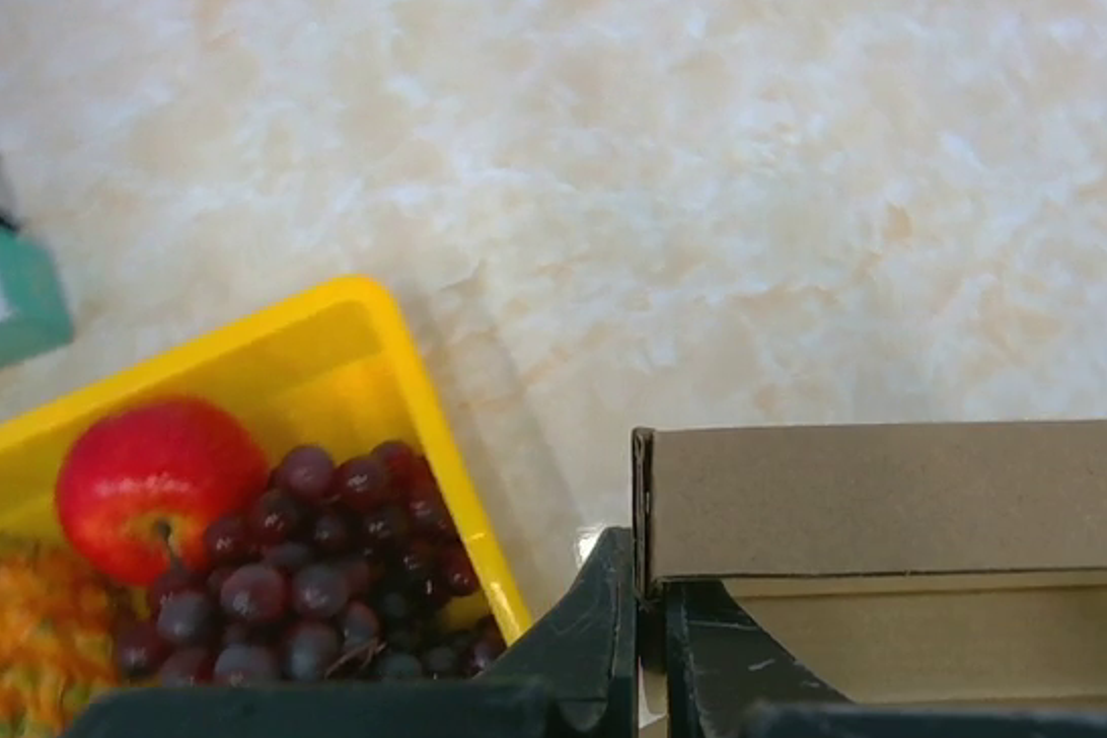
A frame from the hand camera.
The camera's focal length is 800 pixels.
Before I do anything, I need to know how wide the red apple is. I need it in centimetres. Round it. 8 cm
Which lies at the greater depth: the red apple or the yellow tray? the yellow tray
